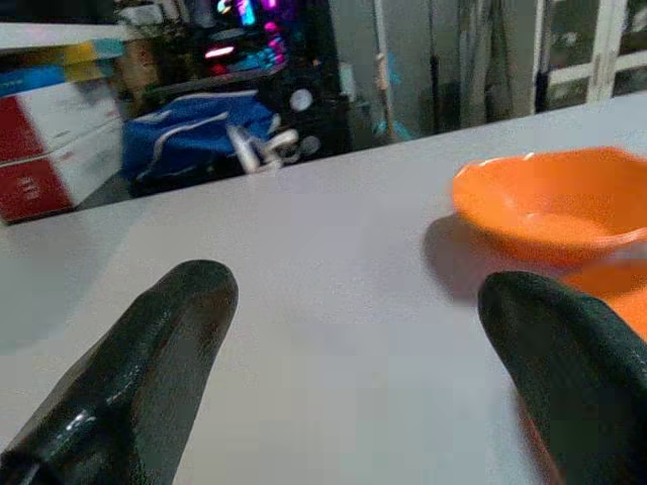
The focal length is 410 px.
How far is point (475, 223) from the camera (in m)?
0.333
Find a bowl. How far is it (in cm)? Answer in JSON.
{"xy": [560, 207], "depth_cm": 40.1}
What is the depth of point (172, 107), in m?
0.783
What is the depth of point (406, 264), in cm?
38.6
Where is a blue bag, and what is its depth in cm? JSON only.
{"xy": [178, 138], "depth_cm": 74.0}
